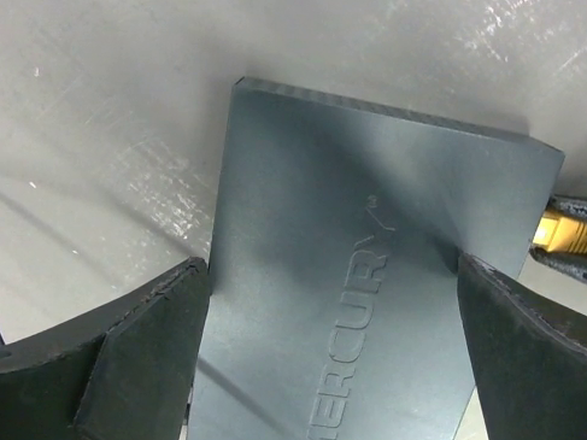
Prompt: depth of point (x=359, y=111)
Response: about 129 mm

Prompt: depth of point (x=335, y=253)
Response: about 145 mm

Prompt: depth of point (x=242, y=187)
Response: about 137 mm

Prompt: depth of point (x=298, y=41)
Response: about 146 mm

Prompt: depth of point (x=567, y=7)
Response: about 139 mm

